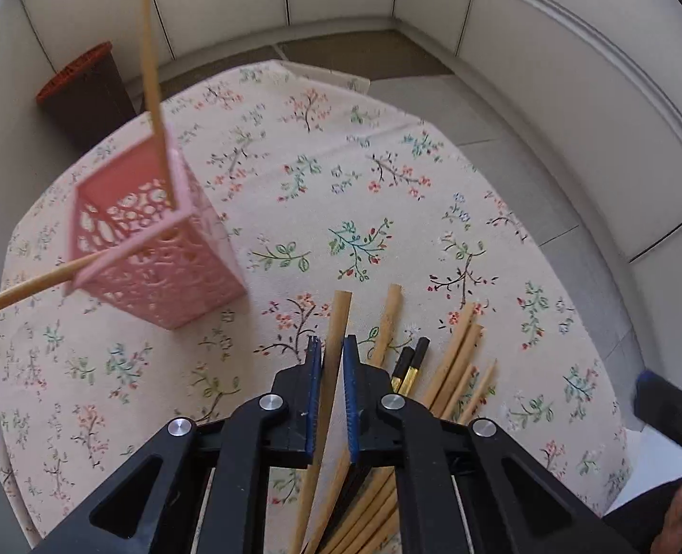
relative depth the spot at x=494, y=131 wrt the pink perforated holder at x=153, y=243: 53.5cm.
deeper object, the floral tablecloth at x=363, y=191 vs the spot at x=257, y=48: The spot at x=257, y=48.
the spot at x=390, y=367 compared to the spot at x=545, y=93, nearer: The spot at x=390, y=367.
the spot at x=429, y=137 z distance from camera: 25.3cm.
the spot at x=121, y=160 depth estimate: 12.0cm.
